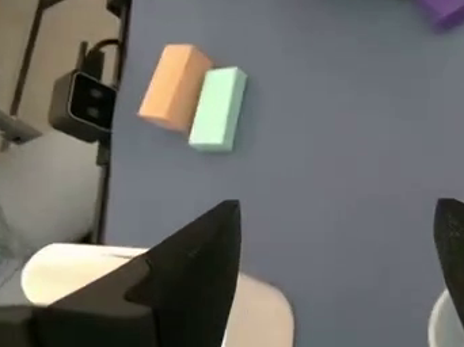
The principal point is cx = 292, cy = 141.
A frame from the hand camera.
What move, in meters along the camera axes (x right, y up, z backward), would bring the gripper's fingertips exactly to the salmon-orange bar?
(-0.101, 0.047, -0.210)
